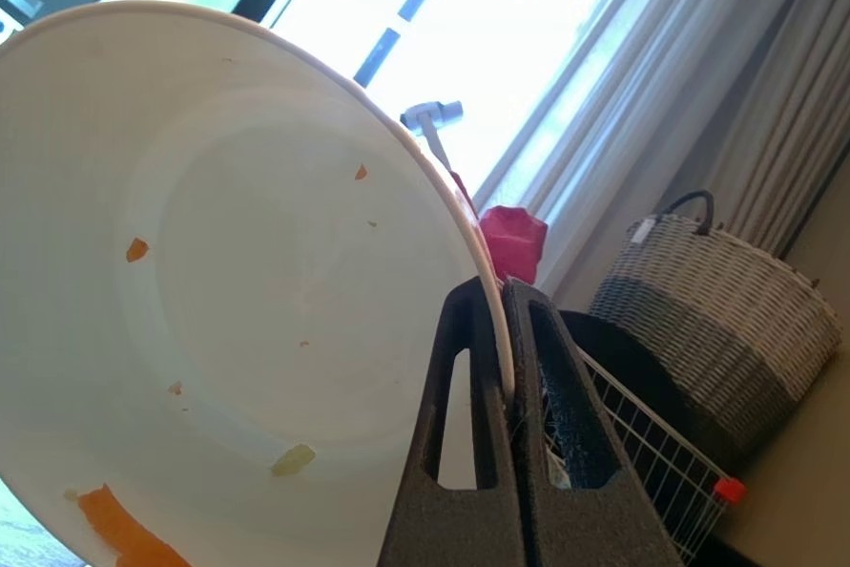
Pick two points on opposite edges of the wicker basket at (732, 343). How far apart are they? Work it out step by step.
Actual size ≈ 37.1 cm
Endpoints: (626, 245), (797, 404)
Apparent size = sqrt((797 - 626)^2 + (404 - 245)^2) = 233 px
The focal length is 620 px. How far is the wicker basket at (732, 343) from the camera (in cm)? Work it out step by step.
Depth = focal length * actual size / apparent size = 620 * 37.1 / 233 = 98.7 cm
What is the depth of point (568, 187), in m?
1.288
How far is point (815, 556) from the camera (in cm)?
85.3
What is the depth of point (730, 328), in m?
0.935
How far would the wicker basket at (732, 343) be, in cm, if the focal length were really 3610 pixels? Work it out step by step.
Depth = focal length * actual size / apparent size = 3610 * 37.1 / 233 = 574.8 cm
